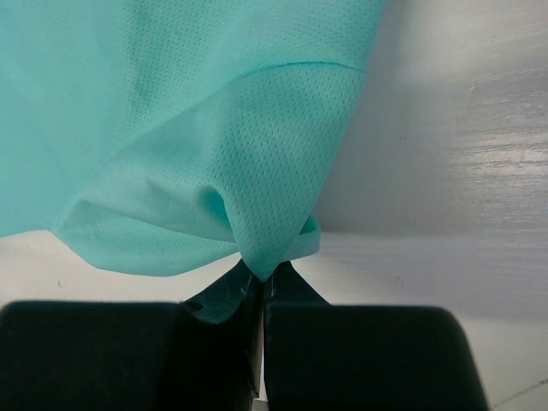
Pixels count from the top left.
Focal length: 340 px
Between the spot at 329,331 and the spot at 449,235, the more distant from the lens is the spot at 449,235.
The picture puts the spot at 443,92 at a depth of 11 centimeters.
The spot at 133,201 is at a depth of 14 centimeters.
